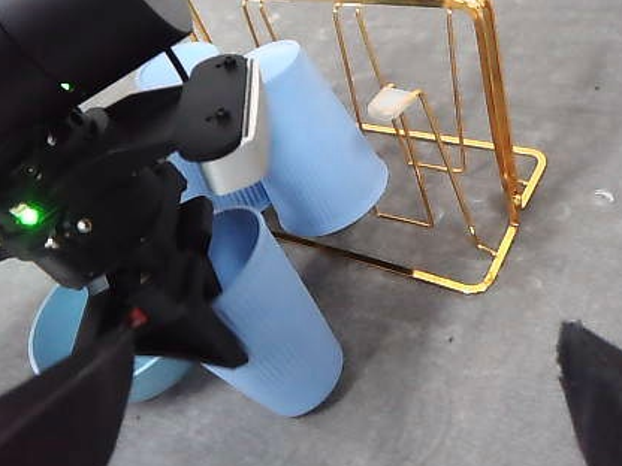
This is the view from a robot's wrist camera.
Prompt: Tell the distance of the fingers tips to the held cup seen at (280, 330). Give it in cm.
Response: Roughly 22.7 cm.

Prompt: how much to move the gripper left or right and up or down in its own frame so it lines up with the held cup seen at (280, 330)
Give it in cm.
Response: Left 3.3 cm, down 12.1 cm.

